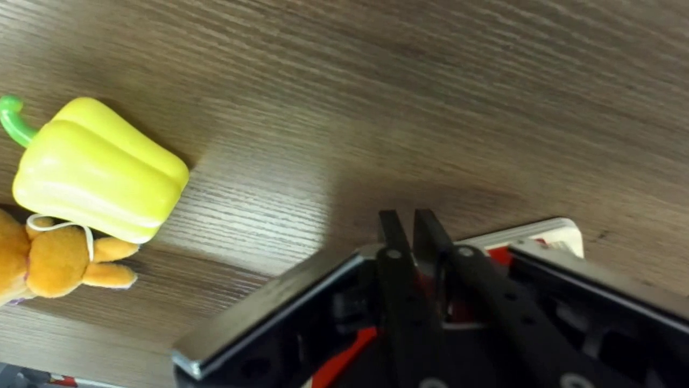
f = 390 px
Along the optical axis, point [550, 175] is offset behind point [503, 285] by 8.4 cm.
The depth of point [128, 24] is 16.2 cm.
The estimated distance from point [329, 58] to point [261, 124] is 4.4 cm.
Measured from the camera, point [169, 158] is 17.9 cm away.
As far as I can tell, point [329, 58] is 16.3 cm from the camera.
The depth of point [305, 142] is 18.6 cm.
Relative to the camera, point [261, 124] sits at a depth of 18.2 cm.
